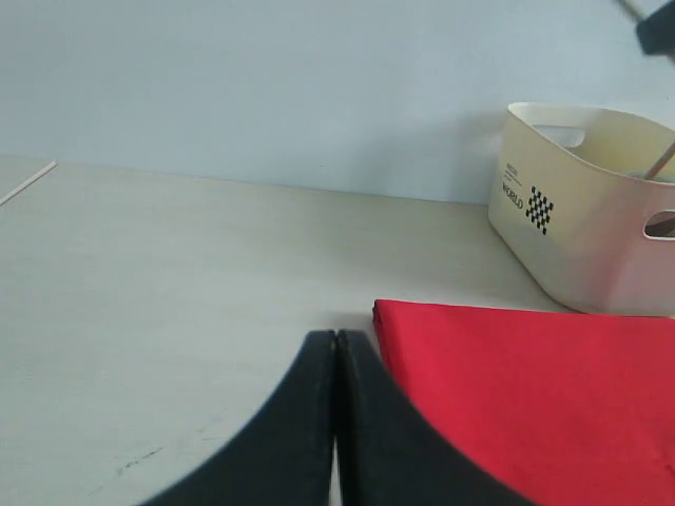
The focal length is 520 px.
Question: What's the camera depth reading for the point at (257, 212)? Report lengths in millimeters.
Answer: That's 619 millimeters.

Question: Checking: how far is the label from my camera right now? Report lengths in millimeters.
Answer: Roughly 523 millimeters from the viewpoint.

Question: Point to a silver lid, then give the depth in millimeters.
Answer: This photo doesn't show any silver lid.

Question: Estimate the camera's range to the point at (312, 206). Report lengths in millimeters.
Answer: The depth is 652 millimeters.

